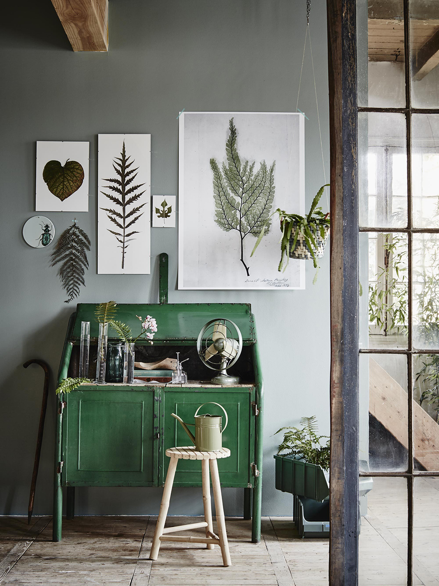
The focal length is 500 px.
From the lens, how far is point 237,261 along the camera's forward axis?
11.3 ft

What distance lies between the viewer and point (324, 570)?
2.62m

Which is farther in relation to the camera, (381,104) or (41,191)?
(41,191)

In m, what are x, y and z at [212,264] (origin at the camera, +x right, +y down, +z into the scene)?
(-0.05, -0.19, 3.45)

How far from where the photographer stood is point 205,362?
3.09 m

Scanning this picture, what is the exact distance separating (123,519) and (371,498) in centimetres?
192

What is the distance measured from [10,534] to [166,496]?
113cm

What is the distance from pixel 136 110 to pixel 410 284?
7.73 feet

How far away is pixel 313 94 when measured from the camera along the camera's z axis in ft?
11.6

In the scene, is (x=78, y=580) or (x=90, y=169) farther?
(x=90, y=169)

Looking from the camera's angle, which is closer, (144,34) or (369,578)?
(369,578)

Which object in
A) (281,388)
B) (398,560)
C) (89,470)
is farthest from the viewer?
(281,388)

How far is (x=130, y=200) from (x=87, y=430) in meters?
1.54

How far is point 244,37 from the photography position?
3510mm

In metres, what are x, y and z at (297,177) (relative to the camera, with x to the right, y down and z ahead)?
(0.54, -0.80, 3.47)

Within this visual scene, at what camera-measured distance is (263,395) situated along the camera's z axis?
3.27 metres

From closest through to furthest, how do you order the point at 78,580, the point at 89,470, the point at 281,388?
1. the point at 78,580
2. the point at 89,470
3. the point at 281,388

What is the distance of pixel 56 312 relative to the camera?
3.45 m

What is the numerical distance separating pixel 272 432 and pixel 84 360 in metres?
1.35

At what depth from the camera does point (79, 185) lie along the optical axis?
3459 millimetres

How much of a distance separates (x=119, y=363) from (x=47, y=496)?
43.5 inches

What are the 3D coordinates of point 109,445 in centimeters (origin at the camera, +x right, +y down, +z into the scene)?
(-65, 89, 294)

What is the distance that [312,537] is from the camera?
3029mm
